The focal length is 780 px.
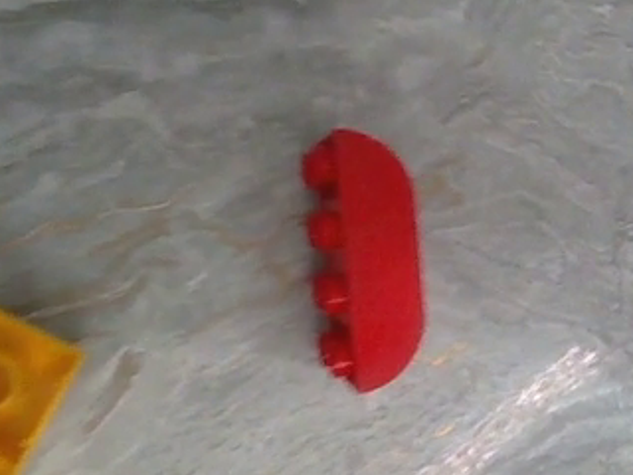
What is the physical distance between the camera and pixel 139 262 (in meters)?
0.209

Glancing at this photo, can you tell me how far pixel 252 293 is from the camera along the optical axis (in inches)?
8.40

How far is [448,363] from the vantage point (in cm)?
22.1

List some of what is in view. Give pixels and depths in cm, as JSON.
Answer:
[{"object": "rounded red plastic brick", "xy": [366, 260], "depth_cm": 18.5}]

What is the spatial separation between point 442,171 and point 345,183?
0.155 ft

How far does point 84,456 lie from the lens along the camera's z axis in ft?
0.680

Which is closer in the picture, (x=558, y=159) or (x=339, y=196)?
(x=339, y=196)

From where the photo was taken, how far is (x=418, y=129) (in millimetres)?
220

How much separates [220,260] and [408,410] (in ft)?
0.222

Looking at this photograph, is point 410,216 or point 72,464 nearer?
point 410,216

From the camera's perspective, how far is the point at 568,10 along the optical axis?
0.227 metres

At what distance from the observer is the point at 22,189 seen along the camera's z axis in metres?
0.206

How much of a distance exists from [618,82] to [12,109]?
0.559 feet

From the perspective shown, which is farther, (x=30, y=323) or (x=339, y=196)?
(x=30, y=323)

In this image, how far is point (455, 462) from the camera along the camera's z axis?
221mm

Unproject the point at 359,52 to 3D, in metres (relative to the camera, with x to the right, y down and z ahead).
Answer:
(0.012, -0.052, 0.218)

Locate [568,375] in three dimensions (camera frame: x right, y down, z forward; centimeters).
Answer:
(7.6, 4.1, 22.6)
